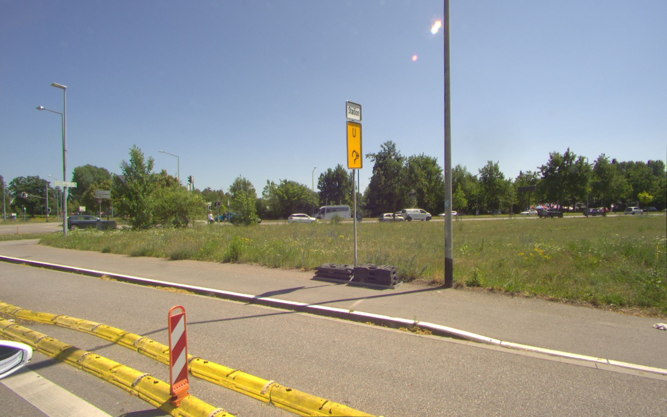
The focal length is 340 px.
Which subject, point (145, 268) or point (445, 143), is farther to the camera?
point (145, 268)

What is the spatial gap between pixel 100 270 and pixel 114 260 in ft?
6.43

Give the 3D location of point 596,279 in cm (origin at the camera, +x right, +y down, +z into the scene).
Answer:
(493, 117, 638)

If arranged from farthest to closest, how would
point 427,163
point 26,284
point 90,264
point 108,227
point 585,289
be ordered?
point 427,163 > point 108,227 > point 90,264 > point 26,284 > point 585,289

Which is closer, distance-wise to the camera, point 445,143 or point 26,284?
point 445,143

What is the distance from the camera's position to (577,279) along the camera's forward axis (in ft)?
21.2

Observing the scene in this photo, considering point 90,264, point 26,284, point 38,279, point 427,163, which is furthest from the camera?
point 427,163

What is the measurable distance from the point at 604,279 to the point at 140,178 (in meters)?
26.7

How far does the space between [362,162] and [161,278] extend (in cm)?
524

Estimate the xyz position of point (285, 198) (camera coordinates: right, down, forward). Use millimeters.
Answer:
(-9757, -3175, 67839)

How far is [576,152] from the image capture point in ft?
171

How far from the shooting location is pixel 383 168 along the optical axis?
47.2 m

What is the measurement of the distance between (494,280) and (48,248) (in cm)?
1755

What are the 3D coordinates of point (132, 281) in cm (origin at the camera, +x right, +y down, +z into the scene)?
(-472, 150, 801)

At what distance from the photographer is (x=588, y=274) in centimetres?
701

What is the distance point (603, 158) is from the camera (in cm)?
5710

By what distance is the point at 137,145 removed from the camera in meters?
24.1

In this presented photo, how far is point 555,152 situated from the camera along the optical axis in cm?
5560

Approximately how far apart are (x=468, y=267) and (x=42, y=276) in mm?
10729

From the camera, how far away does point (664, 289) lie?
5491 mm

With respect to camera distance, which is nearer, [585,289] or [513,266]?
[585,289]

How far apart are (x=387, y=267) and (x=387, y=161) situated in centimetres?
3900

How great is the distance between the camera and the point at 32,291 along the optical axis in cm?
701
